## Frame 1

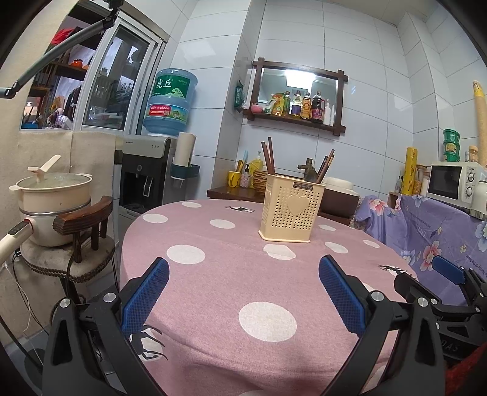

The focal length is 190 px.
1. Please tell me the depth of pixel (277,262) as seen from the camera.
approx. 13.3 inches
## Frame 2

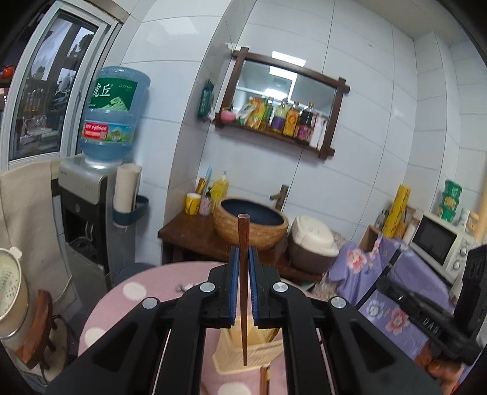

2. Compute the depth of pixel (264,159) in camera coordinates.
approx. 43.6 inches
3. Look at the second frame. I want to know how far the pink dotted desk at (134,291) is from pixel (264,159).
approx. 38.0 inches
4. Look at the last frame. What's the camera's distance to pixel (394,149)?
approx. 39.1 inches
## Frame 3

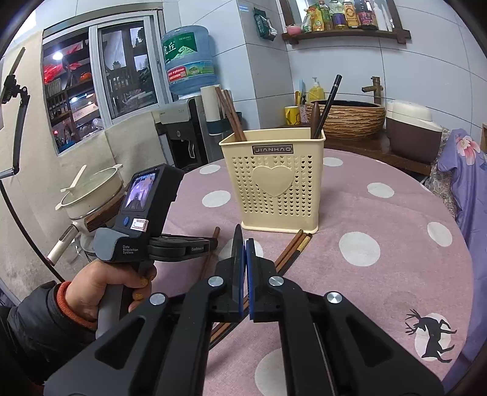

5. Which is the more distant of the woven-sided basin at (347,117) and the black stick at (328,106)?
the woven-sided basin
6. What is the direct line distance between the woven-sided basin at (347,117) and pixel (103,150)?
approx. 44.7 inches
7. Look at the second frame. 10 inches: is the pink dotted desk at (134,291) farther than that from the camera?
yes
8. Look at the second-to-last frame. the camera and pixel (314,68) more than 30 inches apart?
yes
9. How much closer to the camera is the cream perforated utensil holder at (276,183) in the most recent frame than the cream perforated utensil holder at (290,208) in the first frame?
6.9 inches
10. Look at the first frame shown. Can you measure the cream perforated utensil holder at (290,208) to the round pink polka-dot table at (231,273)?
approx. 8.7 inches
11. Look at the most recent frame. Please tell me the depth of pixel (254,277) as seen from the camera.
approx. 3.4 inches
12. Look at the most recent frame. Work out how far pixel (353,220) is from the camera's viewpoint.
approx. 11.3 inches
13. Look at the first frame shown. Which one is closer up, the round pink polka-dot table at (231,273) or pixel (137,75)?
the round pink polka-dot table at (231,273)
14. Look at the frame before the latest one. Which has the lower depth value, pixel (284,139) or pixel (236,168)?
pixel (284,139)
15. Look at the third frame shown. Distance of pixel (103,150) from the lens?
approx. 29.9 inches
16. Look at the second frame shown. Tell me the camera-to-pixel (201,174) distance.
approx. 45.5 inches
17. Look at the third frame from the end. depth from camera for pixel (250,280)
approx. 10.6 inches
